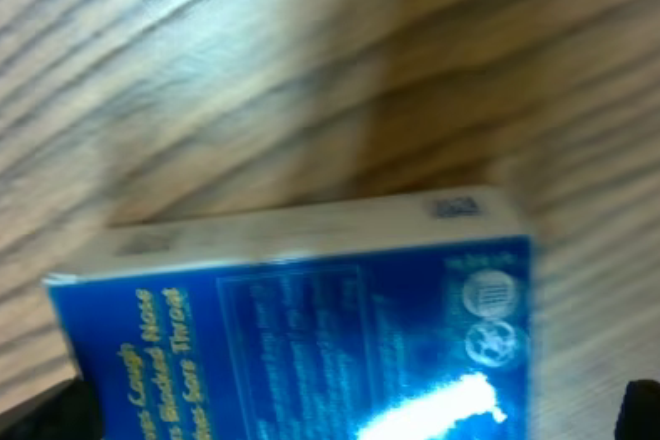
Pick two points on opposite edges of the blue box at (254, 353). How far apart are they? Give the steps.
Physical span ≈ 7.6 cm
Opposite edges: (75, 356), (532, 349)
Apparent span = sqrt((532 - 75)^2 + (356 - 349)^2) = 457 px
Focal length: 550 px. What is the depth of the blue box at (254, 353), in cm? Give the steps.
Distance from the camera = focal length * physical span / apparent span = 550 * 7.6 / 457 = 9.1 cm
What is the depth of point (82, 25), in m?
0.098
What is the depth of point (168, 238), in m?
0.102
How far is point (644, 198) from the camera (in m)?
0.114
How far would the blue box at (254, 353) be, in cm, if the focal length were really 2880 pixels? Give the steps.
Distance from the camera = focal length * physical span / apparent span = 2880 * 7.6 / 457 = 47.9 cm
